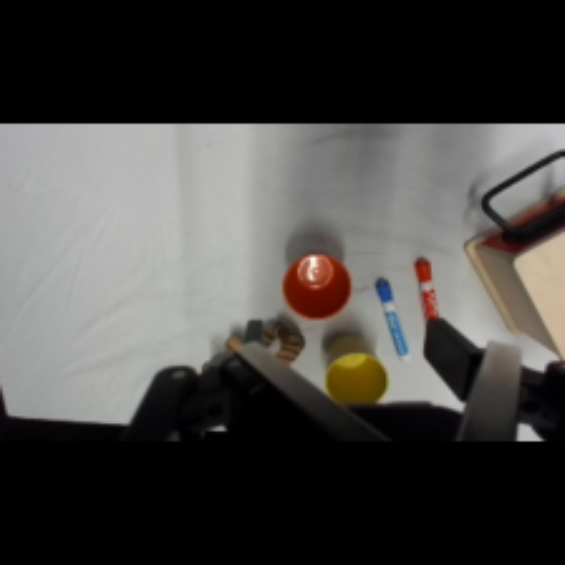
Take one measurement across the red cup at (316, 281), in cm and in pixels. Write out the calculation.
True span ≈ 9.0 cm
Edge pixels: (316, 253), (316, 319)
Apparent span = 319 − 253 = 66 px
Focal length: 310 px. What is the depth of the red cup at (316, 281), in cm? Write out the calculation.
Depth = focal length × true span / apparent span = 310 × 9.0 / 66 = 42.3 cm
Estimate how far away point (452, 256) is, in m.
0.408
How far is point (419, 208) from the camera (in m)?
0.397
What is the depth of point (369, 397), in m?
0.405
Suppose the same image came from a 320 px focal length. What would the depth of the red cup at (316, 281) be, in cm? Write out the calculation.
Depth = focal length × true span / apparent span = 320 × 9.0 / 66 = 43.6 cm
